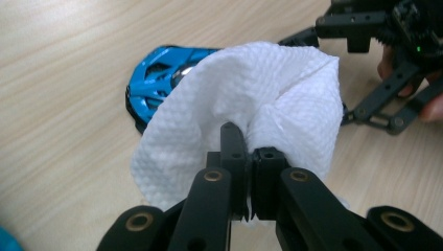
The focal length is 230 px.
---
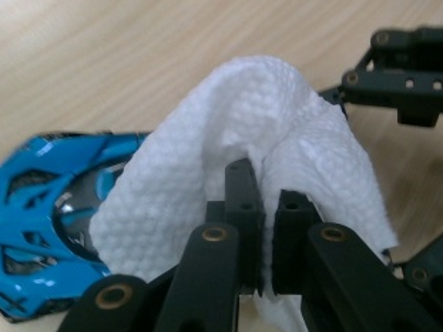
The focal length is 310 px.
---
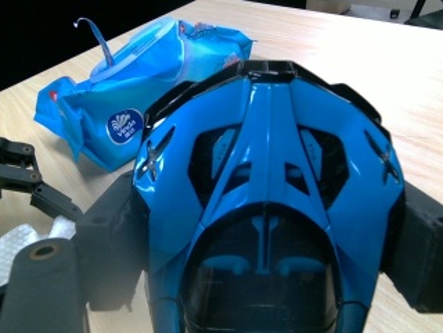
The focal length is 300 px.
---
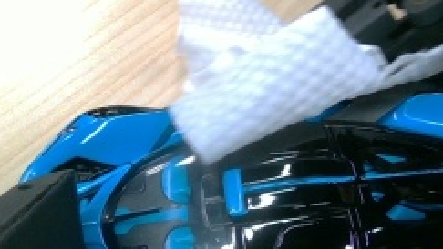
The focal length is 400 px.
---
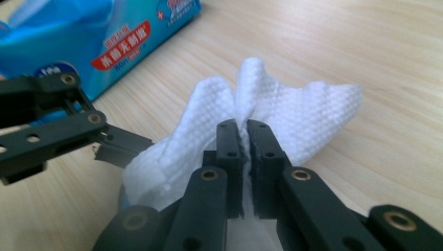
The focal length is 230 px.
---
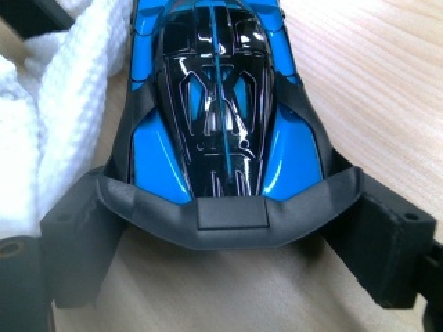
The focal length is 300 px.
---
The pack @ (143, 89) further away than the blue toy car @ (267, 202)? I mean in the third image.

yes

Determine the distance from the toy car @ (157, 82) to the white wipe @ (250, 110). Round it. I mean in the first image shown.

8 cm

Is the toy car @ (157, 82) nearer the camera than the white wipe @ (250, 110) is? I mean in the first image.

no

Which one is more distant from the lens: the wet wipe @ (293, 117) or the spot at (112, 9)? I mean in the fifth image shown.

the spot at (112, 9)

